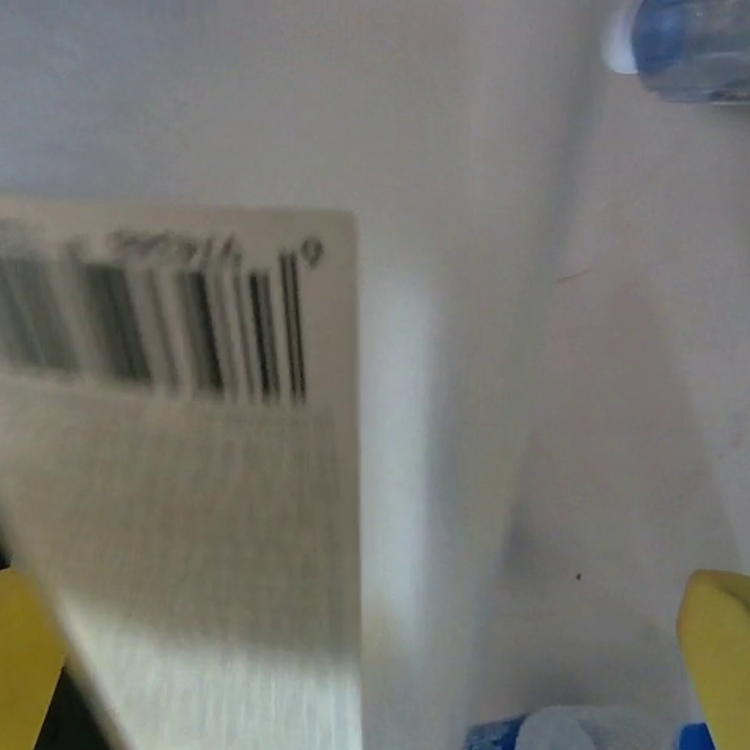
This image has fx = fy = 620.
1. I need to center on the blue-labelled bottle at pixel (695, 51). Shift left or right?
Right.
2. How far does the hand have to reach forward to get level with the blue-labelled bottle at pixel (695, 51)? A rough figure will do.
Close to 19 cm.
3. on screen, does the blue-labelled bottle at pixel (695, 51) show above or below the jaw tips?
The blue-labelled bottle at pixel (695, 51) appears above the jaw tips in the picture.
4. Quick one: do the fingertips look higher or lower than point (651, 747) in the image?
The fingertips are higher in the image.
